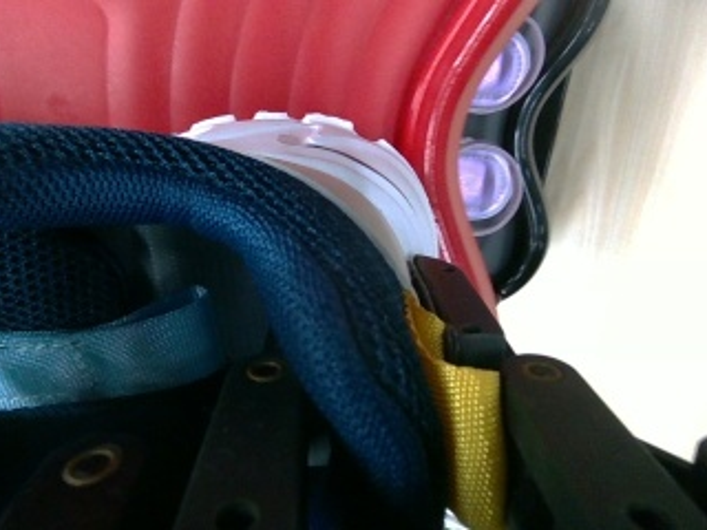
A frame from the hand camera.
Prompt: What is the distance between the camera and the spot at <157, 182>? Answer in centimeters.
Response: 7.5 cm from the camera.

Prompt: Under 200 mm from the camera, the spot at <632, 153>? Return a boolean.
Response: false

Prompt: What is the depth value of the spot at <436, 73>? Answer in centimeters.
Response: Around 14.2 cm.

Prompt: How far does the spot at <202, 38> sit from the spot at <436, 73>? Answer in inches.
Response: My estimate is 2.8 in.

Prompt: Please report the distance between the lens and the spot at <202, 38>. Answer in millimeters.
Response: The spot at <202, 38> sits about 143 mm away.

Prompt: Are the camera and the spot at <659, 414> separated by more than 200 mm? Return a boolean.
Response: true

